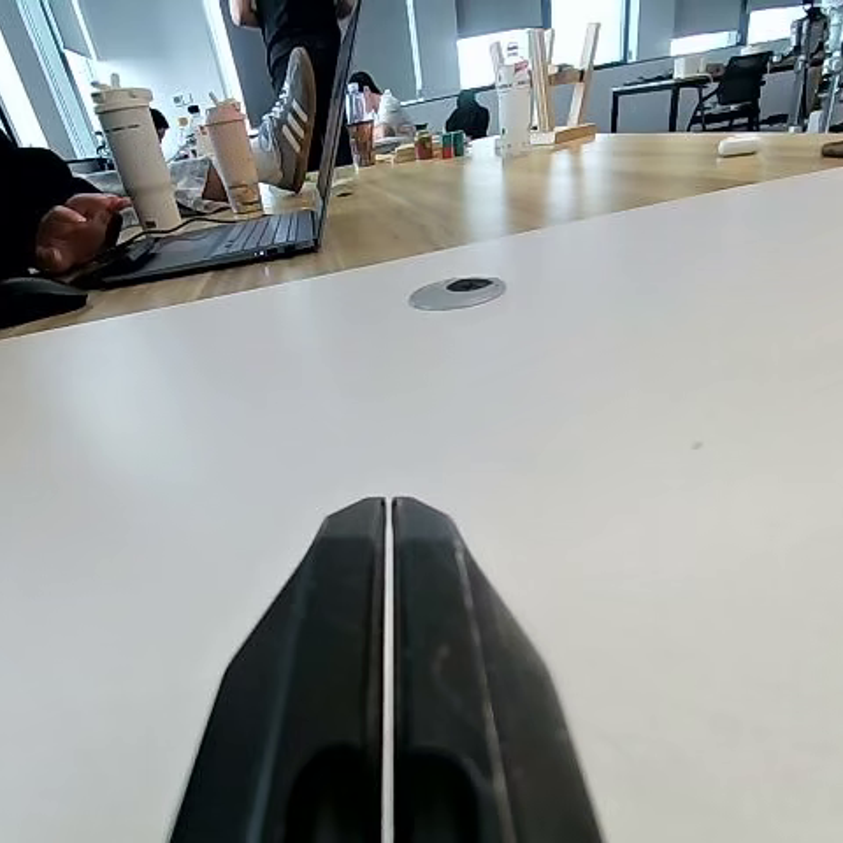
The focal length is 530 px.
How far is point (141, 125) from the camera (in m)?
0.80
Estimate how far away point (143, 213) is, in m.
0.85
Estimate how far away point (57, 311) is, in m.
0.54
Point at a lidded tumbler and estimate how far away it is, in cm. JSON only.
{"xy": [136, 151], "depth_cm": 80.6}
